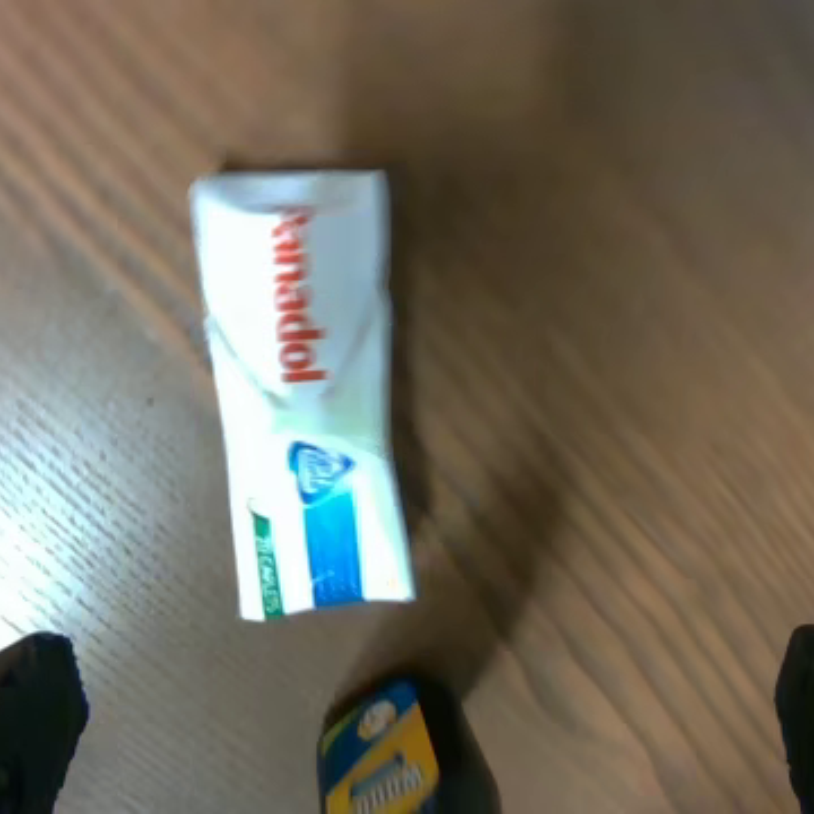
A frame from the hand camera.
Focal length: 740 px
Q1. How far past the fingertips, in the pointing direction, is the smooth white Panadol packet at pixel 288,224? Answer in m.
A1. 0.124 m

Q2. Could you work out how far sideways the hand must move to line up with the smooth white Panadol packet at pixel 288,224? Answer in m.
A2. Left 0.032 m

